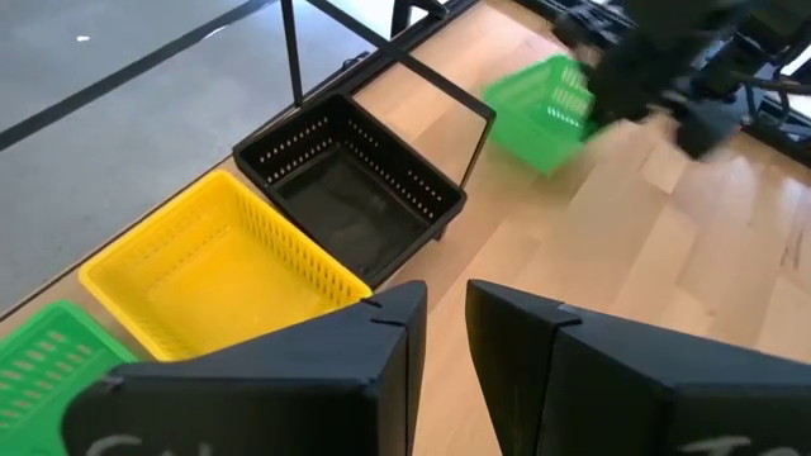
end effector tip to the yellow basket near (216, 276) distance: 27.3 centimeters.
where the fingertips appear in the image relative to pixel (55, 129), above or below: Below.
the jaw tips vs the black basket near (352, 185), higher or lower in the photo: Lower.
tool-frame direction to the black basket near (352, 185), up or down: Down.
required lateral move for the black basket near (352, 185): Left.
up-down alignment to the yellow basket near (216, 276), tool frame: Down 9.1 centimeters.
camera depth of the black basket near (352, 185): 41.1 centimeters.
